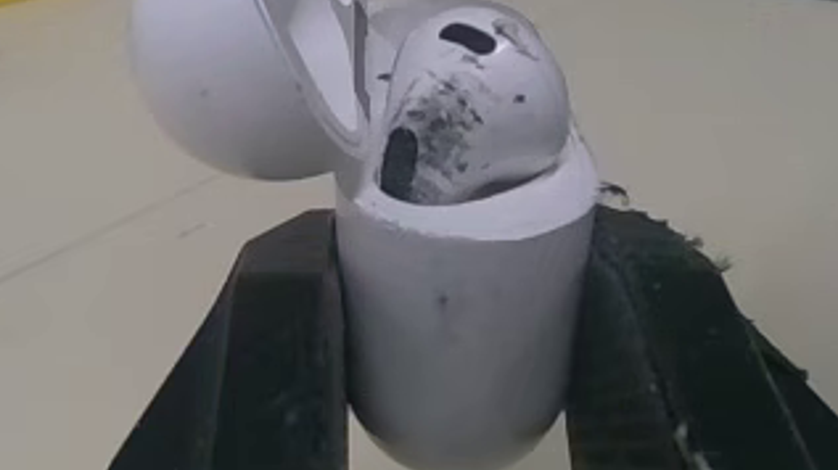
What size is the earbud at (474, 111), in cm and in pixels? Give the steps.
Real size ≈ 1.5 cm
Edges: (474, 6), (474, 199)
Size in pixels = 199 - 6 = 193 px
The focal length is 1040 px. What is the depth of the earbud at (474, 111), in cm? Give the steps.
Depth = focal length × real size / size in pixels = 1040 × 1.5 / 193 = 8.1 cm
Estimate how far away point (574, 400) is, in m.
0.081
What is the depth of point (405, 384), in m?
0.079
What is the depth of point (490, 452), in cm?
8.2
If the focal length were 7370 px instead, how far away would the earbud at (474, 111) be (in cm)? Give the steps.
Depth = focal length × real size / size in pixels = 7370 × 1.5 / 193 = 57.3 cm
